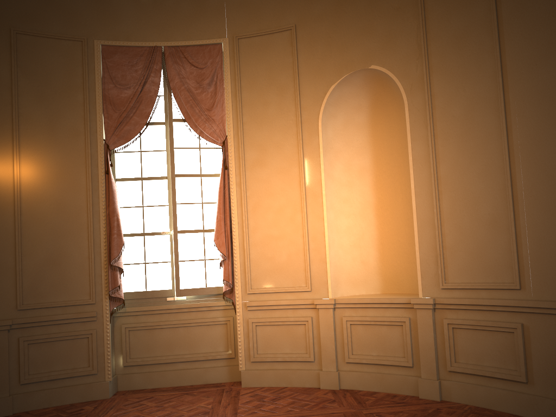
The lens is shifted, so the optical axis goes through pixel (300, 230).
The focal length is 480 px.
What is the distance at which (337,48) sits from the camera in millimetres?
4905

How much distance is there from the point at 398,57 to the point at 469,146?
1.15 metres

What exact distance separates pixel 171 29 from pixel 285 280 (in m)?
3.04

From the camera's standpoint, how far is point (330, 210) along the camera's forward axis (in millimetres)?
4982

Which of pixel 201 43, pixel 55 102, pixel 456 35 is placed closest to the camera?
pixel 456 35

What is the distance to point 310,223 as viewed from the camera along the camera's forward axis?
196 inches

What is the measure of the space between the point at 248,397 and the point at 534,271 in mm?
2794

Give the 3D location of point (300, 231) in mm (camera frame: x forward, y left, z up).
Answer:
(5004, -3, -3)

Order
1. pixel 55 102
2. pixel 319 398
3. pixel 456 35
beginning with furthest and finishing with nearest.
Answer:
pixel 55 102
pixel 319 398
pixel 456 35

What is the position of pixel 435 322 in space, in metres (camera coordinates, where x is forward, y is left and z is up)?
(4.28, -1.20, -0.81)

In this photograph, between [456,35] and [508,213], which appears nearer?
[508,213]

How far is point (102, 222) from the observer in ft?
16.5

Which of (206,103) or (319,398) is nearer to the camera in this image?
(319,398)

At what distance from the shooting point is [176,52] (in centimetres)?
532

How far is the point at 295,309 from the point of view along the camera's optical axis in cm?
498

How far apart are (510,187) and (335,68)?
2.17 metres

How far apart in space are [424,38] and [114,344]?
4420mm

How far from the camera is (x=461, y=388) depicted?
13.4ft

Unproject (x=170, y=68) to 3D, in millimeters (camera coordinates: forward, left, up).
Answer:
(5272, 1424, 1774)

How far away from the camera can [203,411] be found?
169 inches

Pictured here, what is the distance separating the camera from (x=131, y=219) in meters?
5.34

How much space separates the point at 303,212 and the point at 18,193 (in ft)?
9.28
